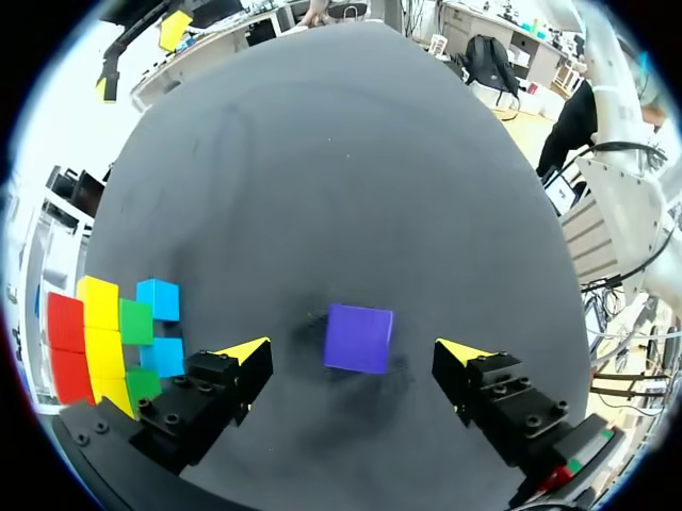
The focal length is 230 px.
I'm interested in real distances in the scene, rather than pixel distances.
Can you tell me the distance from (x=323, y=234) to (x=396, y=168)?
0.076 metres

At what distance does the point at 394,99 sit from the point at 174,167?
0.882ft

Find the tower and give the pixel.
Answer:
[108,341]

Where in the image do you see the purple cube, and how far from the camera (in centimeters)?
(359, 336), 9.9 centimeters

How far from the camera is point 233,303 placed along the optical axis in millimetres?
140

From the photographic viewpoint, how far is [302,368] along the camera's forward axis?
0.125 meters

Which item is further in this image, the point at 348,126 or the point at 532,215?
the point at 348,126

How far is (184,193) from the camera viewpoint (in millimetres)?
178

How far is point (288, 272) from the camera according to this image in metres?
0.143

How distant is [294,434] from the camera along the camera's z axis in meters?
0.112

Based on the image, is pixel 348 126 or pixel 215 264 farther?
pixel 348 126

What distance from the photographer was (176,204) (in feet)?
0.573

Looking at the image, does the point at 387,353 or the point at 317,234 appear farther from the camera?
the point at 317,234

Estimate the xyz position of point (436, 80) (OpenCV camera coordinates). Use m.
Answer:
(0.106, -0.225, 0.198)

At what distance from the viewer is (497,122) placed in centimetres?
17.1

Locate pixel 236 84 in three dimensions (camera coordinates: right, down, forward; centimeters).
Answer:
(-18.4, -28.1, 24.0)

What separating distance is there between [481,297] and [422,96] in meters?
0.211

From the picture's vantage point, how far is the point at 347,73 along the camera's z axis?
0.690 feet

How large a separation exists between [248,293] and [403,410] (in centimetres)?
12.7
